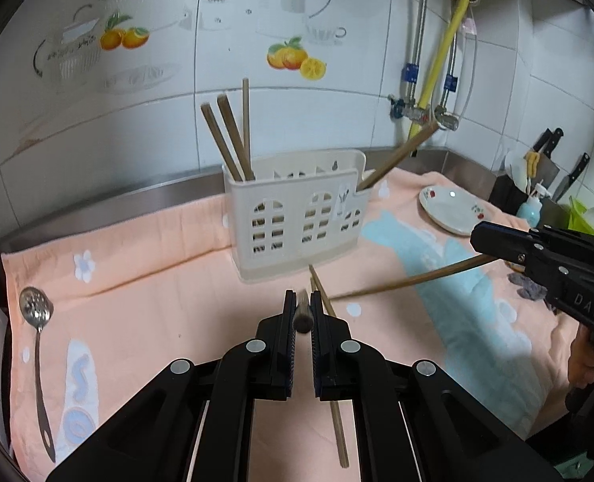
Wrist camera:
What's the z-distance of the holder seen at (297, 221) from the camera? As far as I can tell, the holder seen at (297, 221) is 11.1 inches from the camera.
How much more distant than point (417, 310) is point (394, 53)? Subtracting the depth of point (417, 310) from that of point (394, 53) gives 1.9 inches.
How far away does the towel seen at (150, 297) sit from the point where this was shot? From the lens, the towel seen at (150, 297) is about 10.8 inches away.
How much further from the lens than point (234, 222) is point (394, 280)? The camera's distance to point (394, 280) is greater than its distance to point (234, 222) by 2.8 inches.
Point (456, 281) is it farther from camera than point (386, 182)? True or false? false
